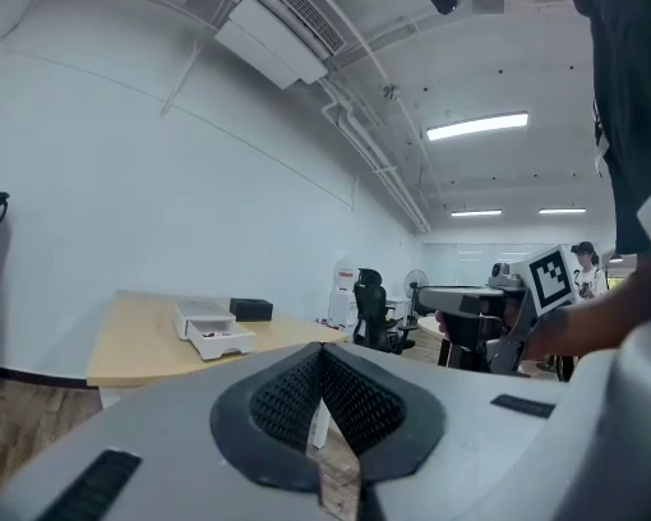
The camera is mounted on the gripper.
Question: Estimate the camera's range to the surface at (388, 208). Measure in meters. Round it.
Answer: I'd estimate 4.02 m.

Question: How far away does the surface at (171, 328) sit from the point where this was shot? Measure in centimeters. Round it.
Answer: Depth: 59 cm.

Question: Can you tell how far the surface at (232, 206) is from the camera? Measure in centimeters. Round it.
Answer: Roughly 145 cm.

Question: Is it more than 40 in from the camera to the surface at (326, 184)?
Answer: Yes

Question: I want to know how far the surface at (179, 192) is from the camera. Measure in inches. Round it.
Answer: Its depth is about 44 in.

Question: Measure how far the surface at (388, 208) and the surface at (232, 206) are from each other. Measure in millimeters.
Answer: Looks like 3419 mm.

